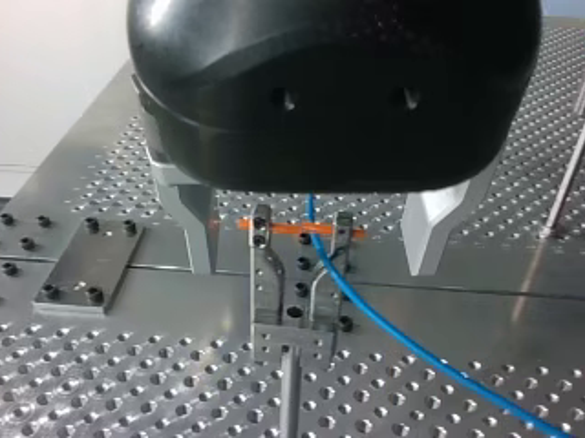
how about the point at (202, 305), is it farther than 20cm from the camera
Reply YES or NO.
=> YES.
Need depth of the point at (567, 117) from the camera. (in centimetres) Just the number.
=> 64.4
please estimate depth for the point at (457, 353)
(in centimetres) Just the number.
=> 35.1
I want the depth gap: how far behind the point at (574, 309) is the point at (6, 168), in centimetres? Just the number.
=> 139.3
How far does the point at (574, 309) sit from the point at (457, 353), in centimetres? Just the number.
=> 10.0
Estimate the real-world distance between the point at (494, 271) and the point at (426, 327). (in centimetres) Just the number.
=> 8.7
